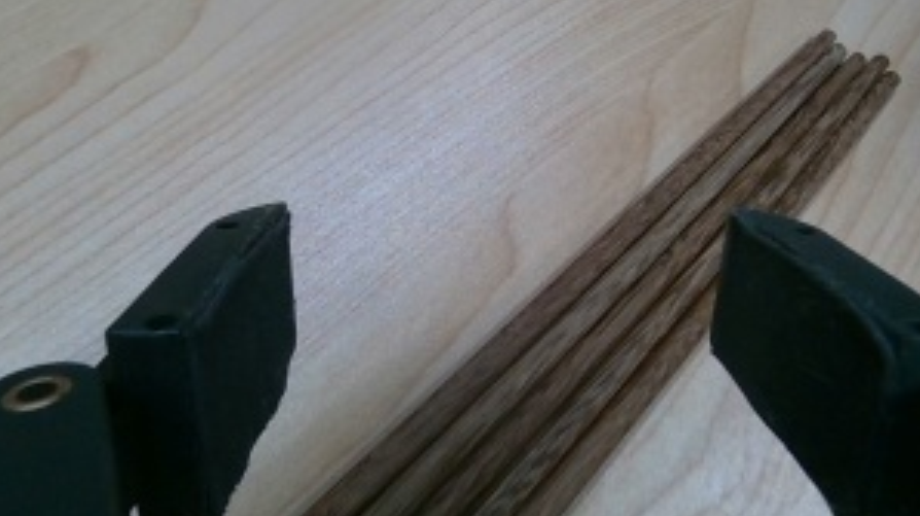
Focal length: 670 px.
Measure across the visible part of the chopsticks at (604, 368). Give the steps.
Real span ~ 3.0 cm
Opposite edges: (539, 298), (644, 411)
Apparent span = sqrt((644 - 539)**2 + (411 - 298)**2) = 154 px
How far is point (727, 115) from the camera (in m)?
0.17
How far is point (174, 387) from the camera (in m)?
0.07
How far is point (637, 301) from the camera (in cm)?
14.1
